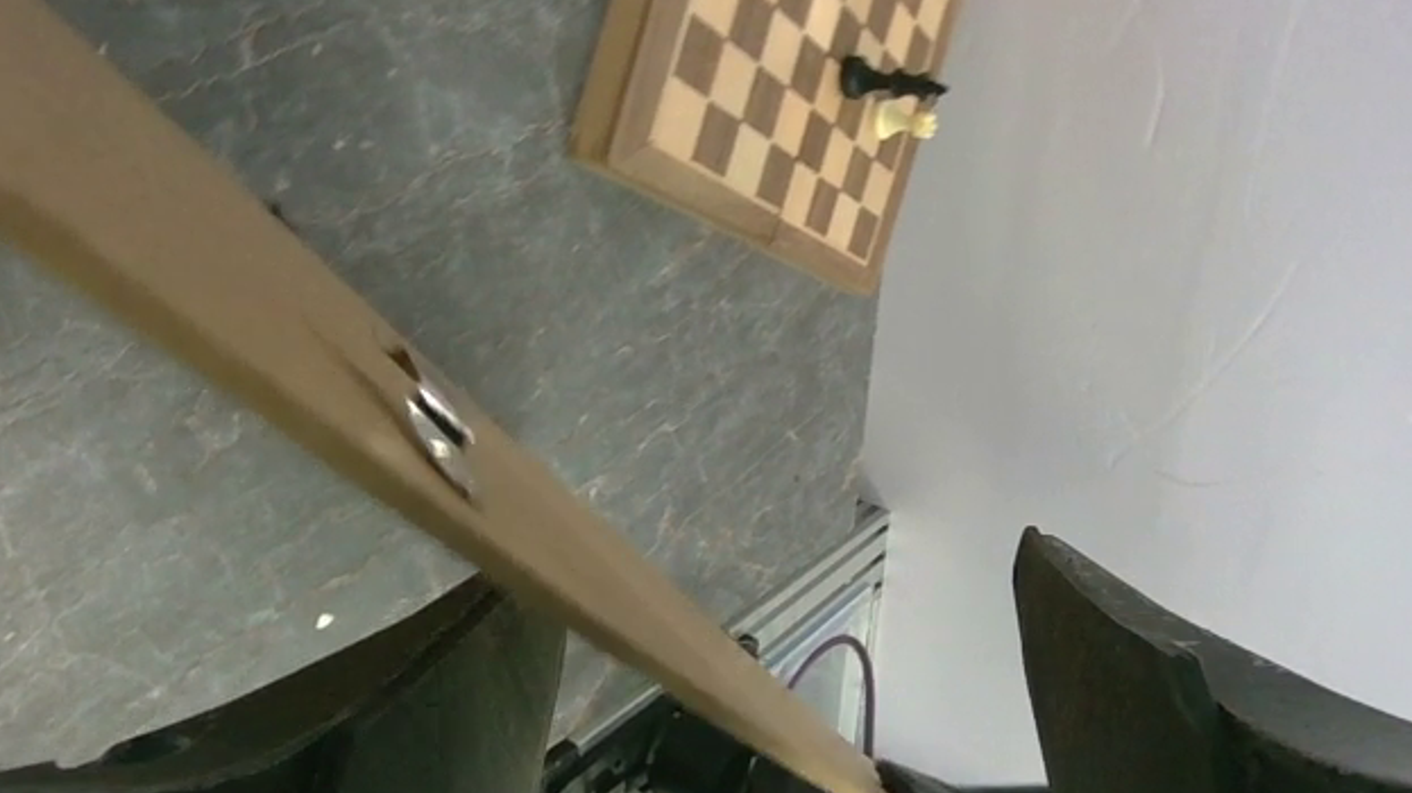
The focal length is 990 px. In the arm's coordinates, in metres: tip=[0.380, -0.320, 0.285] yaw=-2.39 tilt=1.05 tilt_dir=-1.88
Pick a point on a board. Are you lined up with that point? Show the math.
Board: pixel (719, 121)
Spot straight below the gripper: (23, 279)
Error right in the picture ~ 0.300 m
Error up in the picture ~ 0.009 m
Picture right, in the arm's axes = (cos(yaw), sin(yaw)) = (cos(-2.39), sin(-2.39)) = (-0.731, -0.683)
Picture up, in the arm's axes = (-sin(yaw), cos(yaw)) = (0.683, -0.731)
Move = error right * picture right + error up * picture up = 0.300 * (-0.731, -0.683) + 0.009 * (0.683, -0.731) = (-0.213, -0.211) m
Goal = tip + move = (0.380, -0.320) + (-0.213, -0.211) = (0.167, -0.531) m
Length of the move = sqrt((-0.213)**2 + (-0.211)**2) = 0.300 m
Lined up (within 0.02 m)? 0.300 >= 0.02, so no
